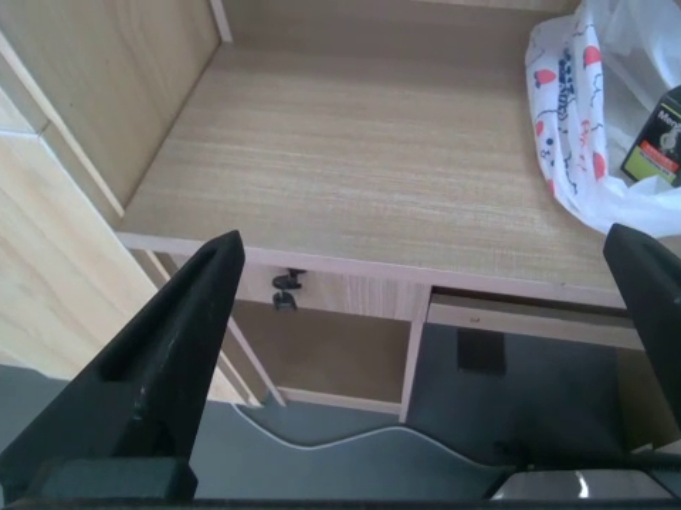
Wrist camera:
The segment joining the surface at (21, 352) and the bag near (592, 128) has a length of 1.073 m.
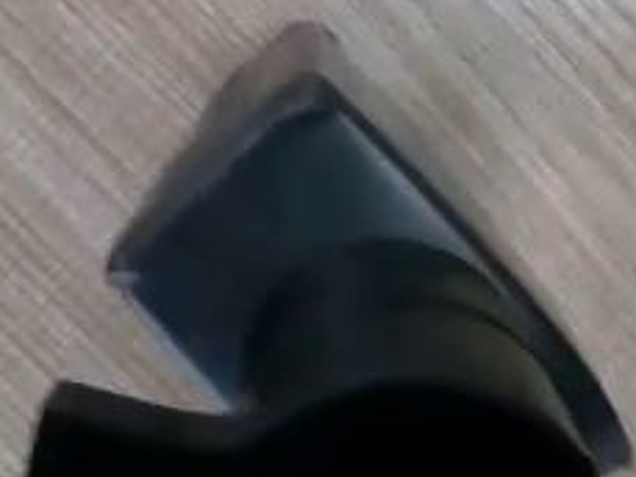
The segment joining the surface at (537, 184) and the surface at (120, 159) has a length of 0.098 m.
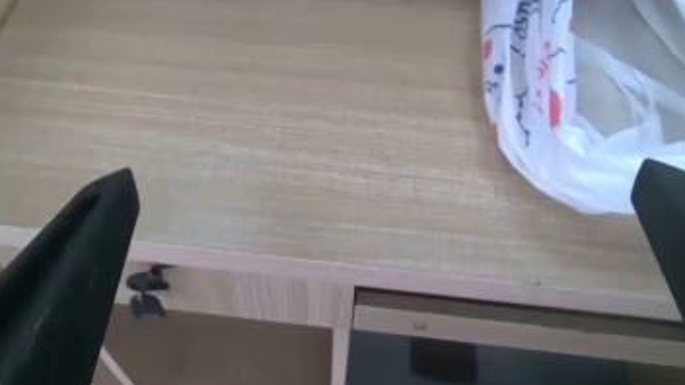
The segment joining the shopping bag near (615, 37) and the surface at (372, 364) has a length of 0.749 m.
